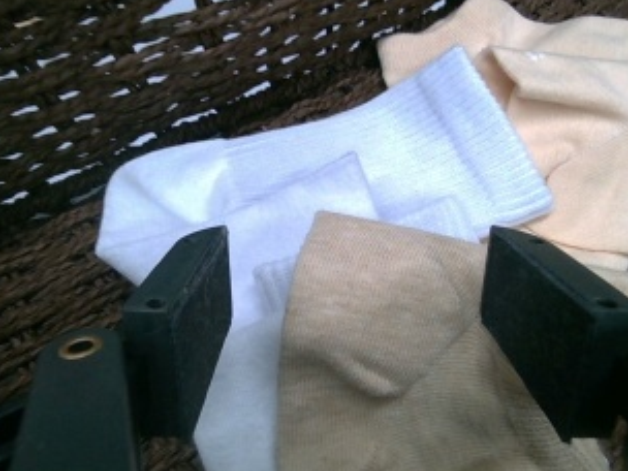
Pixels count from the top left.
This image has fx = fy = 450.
How far is the white sock near (410,160) from where the picture was taken? 16.3 centimeters
Find the depth of the peach sock near (618,120). 15.9 centimeters
Estimate depth: pixel (182,343). 7.1 centimeters
